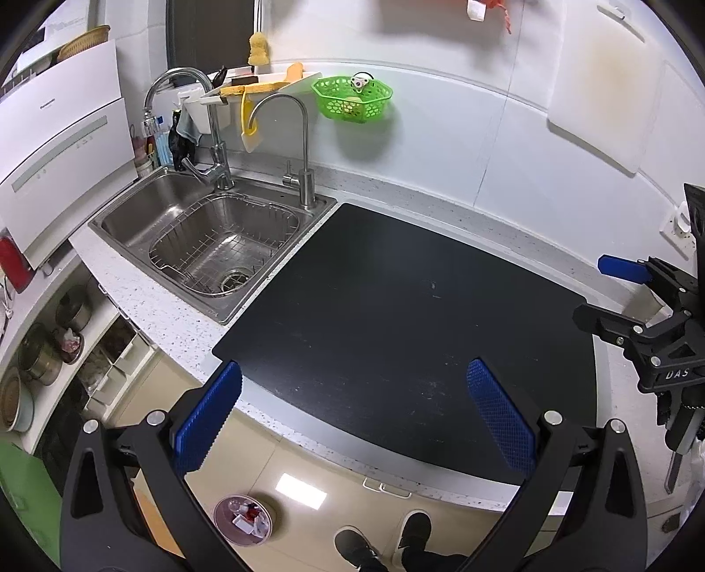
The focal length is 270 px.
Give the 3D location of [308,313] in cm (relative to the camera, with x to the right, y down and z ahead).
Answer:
(-6.8, 4.4, 41.0)

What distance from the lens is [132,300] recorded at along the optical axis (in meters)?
0.394

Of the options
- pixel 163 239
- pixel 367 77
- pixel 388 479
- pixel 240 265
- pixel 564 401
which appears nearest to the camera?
pixel 388 479

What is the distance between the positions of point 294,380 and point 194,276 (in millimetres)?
474

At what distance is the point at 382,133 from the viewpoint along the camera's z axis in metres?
0.519

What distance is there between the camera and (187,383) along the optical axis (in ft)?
3.501

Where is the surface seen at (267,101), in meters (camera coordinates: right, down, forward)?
(-0.146, -0.315, 0.369)

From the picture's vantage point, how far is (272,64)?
1.554ft

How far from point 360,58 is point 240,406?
65.1 cm

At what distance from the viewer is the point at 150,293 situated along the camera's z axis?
1.342ft

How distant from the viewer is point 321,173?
25.43 inches

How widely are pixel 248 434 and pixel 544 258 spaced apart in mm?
1214

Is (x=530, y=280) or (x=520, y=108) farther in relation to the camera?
(x=530, y=280)

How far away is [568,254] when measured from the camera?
1.584 ft

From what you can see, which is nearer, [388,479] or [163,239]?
[388,479]

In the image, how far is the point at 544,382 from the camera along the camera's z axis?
342mm

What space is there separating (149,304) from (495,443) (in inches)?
23.66

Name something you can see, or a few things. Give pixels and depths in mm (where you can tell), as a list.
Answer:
- desk (146,304): 394 mm
- bare black mat (397,317): 417 mm
- bin (245,519)
